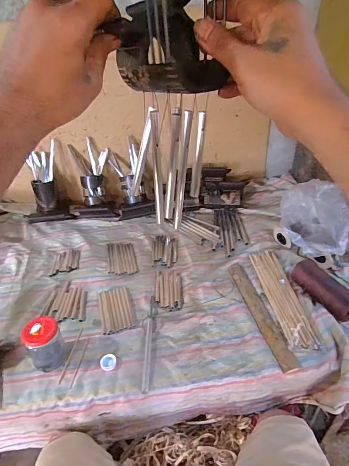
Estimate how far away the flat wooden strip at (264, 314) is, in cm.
72.0
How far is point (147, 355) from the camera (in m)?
0.638
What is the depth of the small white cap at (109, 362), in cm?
62.7
